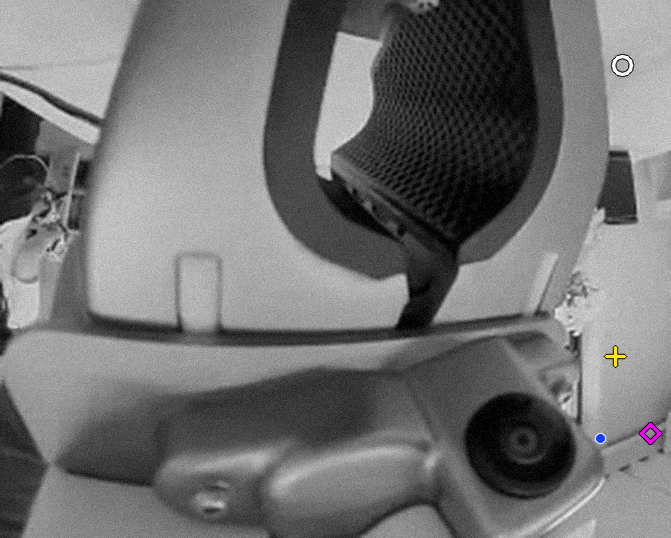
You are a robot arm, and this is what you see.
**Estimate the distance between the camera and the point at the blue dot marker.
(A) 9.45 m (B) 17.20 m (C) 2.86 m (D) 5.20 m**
(C)

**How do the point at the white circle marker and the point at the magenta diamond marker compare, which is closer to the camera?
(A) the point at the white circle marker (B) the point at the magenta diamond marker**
(A)

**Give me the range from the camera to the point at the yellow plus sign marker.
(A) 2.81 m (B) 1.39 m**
(A)

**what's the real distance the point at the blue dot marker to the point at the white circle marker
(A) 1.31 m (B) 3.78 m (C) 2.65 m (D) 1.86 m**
(B)

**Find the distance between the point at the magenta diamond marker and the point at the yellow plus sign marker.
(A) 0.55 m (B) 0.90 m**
(B)

